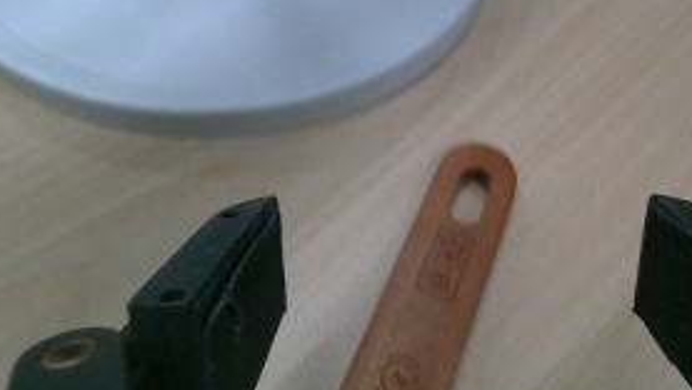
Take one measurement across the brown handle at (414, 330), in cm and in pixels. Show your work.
Physical size ≈ 2.4 cm
Endpoints: (373, 312), (460, 351)
Apparent size = √((460 - 373)² + (351 - 312)²) = 95 px
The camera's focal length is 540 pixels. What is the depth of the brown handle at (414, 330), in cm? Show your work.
Distance from the camera = focal length × physical size / apparent size = 540 × 2.4 / 95 = 13.6 cm
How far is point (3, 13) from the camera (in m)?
0.167
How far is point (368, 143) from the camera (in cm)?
17.1
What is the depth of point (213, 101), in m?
0.160
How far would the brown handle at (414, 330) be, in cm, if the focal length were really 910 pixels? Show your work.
Distance from the camera = focal length × physical size / apparent size = 910 × 2.4 / 95 = 23.0 cm
